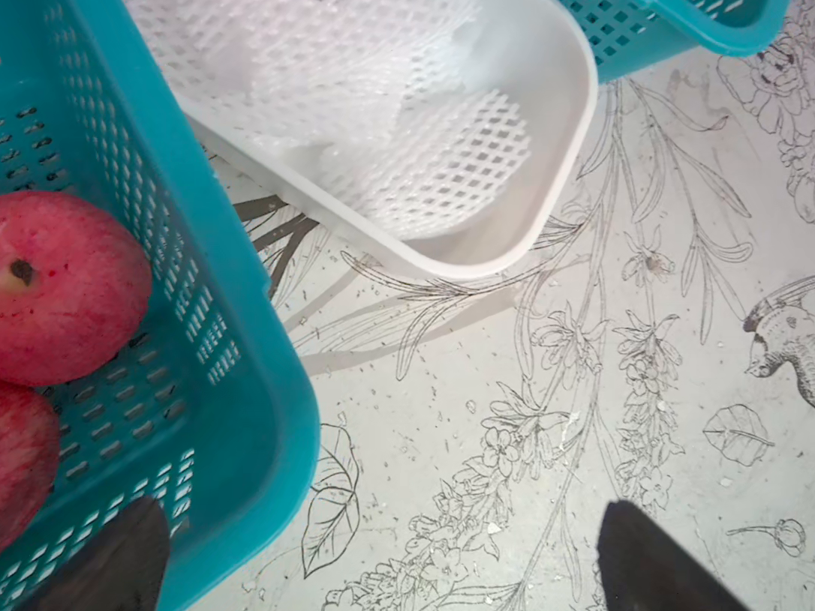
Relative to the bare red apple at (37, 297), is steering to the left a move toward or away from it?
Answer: toward
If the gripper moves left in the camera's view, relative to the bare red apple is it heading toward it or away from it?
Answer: toward it
